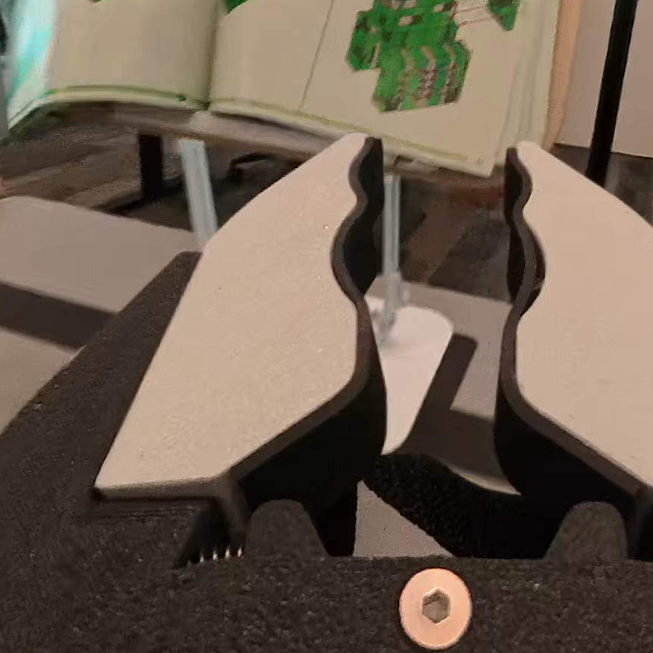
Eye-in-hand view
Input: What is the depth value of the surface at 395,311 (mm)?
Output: 428
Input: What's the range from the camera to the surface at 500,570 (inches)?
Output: 2.2
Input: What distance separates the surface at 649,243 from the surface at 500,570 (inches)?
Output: 2.3
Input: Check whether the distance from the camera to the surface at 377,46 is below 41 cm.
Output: yes
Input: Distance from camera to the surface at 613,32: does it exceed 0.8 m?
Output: yes
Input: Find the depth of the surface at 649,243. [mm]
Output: 87
